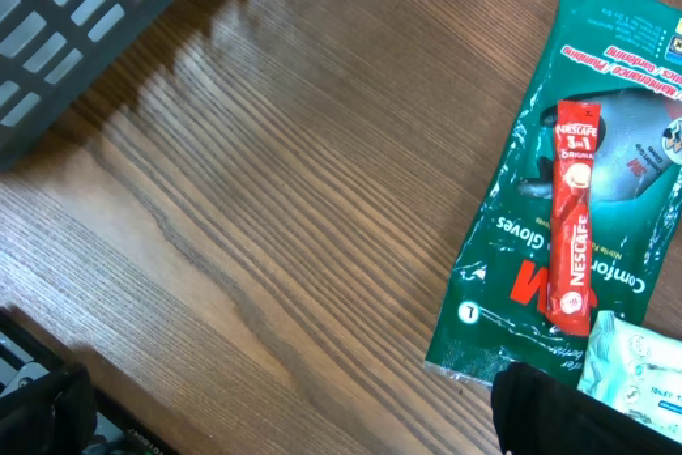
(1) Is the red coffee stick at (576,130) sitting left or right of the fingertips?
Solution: Right
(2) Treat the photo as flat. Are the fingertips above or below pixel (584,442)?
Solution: Above
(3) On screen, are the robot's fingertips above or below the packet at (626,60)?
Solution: Below
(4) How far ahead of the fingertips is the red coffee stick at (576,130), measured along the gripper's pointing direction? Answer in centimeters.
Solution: Approximately 21.4 centimeters
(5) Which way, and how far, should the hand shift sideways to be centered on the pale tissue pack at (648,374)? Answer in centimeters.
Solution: 22.0 centimeters right
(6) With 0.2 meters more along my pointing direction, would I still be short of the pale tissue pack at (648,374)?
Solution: No
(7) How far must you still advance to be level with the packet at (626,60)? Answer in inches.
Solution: Approximately 9.4 inches
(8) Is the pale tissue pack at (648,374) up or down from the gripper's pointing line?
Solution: Down
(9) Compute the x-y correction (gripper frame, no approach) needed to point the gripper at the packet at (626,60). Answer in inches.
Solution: 8.8 inches right, 2.1 inches up
